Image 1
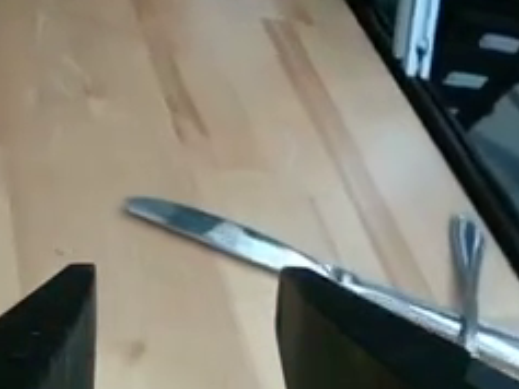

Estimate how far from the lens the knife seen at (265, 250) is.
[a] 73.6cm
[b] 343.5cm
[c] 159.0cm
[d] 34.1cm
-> [d]
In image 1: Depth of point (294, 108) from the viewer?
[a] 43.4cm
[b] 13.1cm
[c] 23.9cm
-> [a]
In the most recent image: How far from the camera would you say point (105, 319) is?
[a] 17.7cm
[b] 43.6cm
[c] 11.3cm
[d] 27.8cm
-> [d]
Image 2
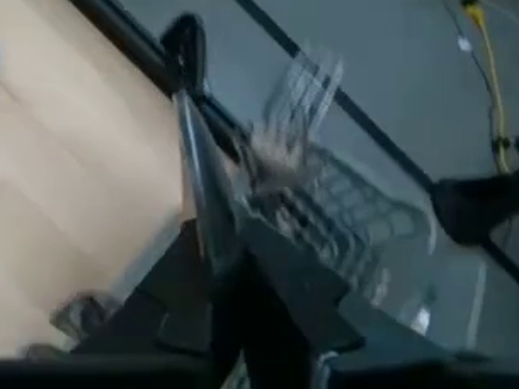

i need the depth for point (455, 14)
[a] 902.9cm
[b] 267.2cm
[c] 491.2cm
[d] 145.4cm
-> [b]
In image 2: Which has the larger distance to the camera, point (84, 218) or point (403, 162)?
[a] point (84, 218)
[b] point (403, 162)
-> [b]
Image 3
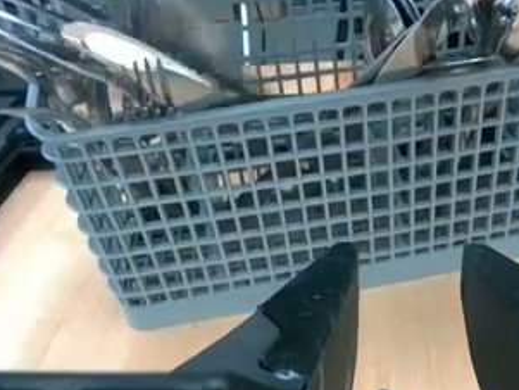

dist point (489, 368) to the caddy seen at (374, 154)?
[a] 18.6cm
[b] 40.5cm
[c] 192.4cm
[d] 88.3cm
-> [a]
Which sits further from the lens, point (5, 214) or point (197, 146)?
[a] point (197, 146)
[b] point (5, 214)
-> [b]
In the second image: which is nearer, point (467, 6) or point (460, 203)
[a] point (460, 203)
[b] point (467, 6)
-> [a]
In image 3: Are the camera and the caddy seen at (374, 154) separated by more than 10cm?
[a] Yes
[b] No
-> [a]
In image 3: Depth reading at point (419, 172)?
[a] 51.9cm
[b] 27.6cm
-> [b]
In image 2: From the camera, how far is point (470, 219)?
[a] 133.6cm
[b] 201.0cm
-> [b]
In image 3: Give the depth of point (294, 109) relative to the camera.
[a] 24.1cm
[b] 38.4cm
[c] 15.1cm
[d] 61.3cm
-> [a]
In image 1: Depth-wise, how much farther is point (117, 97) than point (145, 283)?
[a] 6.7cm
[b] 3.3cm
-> [a]
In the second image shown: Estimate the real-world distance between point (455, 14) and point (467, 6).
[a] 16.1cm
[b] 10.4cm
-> [a]
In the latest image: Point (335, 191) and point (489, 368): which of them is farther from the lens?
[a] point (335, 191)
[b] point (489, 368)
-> [a]
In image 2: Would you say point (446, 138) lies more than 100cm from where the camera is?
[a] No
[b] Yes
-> [b]
